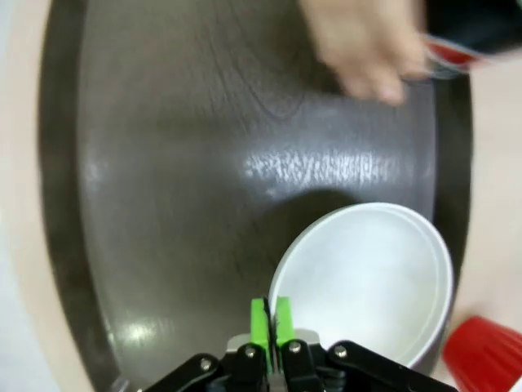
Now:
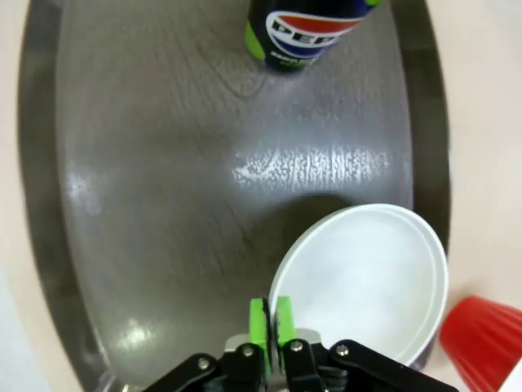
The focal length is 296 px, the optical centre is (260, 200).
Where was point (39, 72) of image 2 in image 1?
[61, 70]
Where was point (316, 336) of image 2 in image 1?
on the gripper
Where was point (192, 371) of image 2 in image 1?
on the gripper
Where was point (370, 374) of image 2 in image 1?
on the gripper
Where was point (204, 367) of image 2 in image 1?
on the gripper
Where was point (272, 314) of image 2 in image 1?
on the gripper
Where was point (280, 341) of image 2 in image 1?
on the gripper
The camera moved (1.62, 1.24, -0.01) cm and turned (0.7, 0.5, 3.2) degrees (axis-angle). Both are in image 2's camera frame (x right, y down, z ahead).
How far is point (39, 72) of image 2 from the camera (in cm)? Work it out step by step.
Same point in image 1: (61, 70)
Lens distortion: too large to triangulate
Estimated depth ≈ 14.6 cm
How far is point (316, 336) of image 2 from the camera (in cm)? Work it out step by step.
Same point in image 1: it moves with the camera, so can't triangulate
Estimated depth ≈ 10.0 cm
